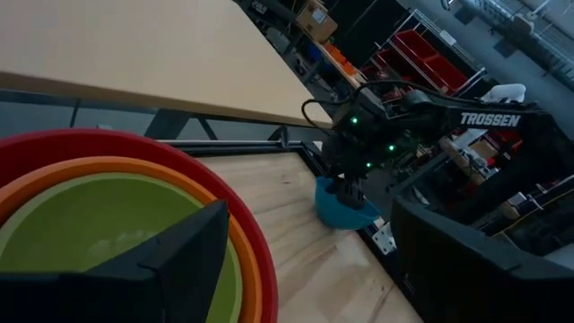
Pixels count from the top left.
1. Please estimate how far the surface at <560, 135> lies from the orange bowl @ <107, 168>.
about 0.65 m
2. In this image, which is closer: the orange bowl @ <107, 168> or the surface at <489, 92>?
the orange bowl @ <107, 168>
3. From the camera, how far is the surface at <438, 82>?
about 3.35 m
4. How far off is the surface at <259, 36> from whoever took this picture?
about 1.11 m
5. Now determine: the surface at <364, 75> or the surface at <521, 48>, which is farther from the camera?
the surface at <521, 48>
6. How far from the surface at <438, 82> is the surface at <489, 92>?
about 1.26 m
7. Please identify which of the surface at <369, 240> and the surface at <560, 135> is nearest the camera.
the surface at <560, 135>
8. How far does the surface at <259, 36> sit from the surface at <521, 48>?
about 4.62 m
